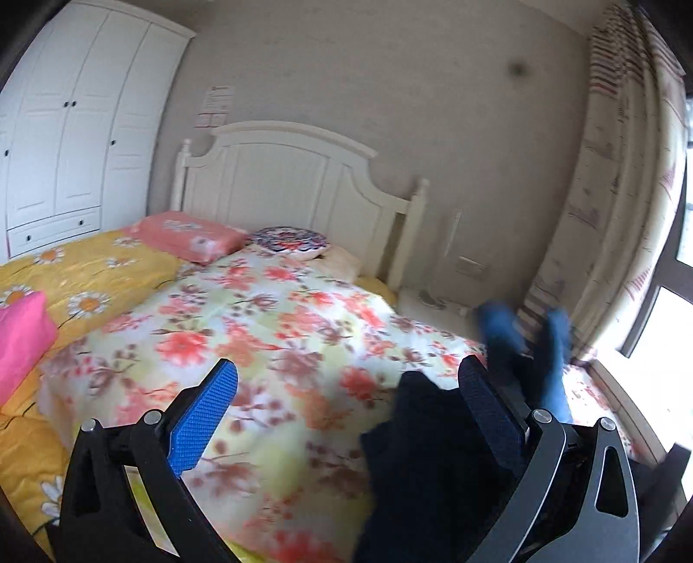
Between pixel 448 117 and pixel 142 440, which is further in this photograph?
pixel 448 117

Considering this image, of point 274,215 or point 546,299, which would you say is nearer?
point 546,299

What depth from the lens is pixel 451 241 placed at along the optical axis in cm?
123.5

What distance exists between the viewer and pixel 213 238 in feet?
3.548

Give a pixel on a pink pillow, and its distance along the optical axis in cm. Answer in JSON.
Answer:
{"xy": [186, 233], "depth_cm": 109.2}

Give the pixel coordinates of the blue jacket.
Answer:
(426, 462)

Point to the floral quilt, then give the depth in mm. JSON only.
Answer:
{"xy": [268, 329], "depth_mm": 400}

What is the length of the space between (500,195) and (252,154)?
1.304 meters

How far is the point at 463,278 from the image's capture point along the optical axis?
1.284 m

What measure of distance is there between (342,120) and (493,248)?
99.8 cm

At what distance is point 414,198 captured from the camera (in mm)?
1171

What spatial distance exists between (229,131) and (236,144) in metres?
0.100

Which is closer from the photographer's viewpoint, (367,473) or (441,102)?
(367,473)

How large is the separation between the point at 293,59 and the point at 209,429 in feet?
5.501

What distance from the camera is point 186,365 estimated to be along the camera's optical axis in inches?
11.16

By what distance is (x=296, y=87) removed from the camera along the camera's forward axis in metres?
1.137

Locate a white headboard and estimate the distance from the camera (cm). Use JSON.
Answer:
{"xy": [286, 181], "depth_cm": 127.7}

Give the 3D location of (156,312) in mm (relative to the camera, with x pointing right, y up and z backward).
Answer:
(-304, -42, -344)

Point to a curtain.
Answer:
[614,216]

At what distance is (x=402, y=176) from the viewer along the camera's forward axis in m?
1.193

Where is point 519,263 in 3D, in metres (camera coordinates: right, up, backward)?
(0.897, 0.117, -1.196)

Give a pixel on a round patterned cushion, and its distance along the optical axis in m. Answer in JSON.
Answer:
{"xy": [288, 242], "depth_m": 1.032}

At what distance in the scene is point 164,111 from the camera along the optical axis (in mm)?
1294
